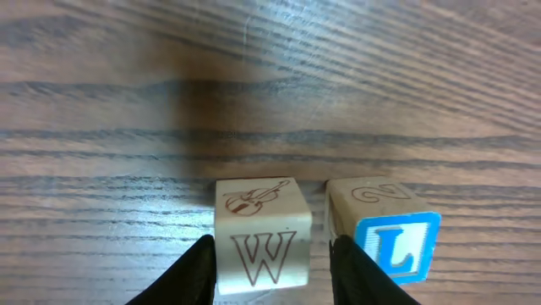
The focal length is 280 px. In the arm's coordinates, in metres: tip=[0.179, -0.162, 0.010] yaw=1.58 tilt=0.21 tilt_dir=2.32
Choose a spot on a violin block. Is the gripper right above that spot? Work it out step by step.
Violin block: pixel (264, 214)
Going straight down, the gripper lands at: (268, 250)
Offset right in the image ≈ -0.002 m
Offset up in the image ≈ 0.018 m
Image right, in the arm's axes = (cos(yaw), sin(yaw)) = (cos(1.58), sin(1.58)) = (-0.009, 1.000)
Image up, in the arm's axes = (-sin(yaw), cos(yaw)) = (-1.000, -0.009)
Move = offset right × image right + offset up × image up = -0.002 × (-0.009, 1.000) + 0.018 × (-1.000, -0.009) = (-0.018, -0.002) m
New position = tip + move = (0.179, -0.162) + (-0.018, -0.002) = (0.161, -0.164) m
Length of the move = √((-0.018)² + (-0.002)²) = 0.018 m
Lined up (within 0.02 m)? 0.018 < 0.02, so yes
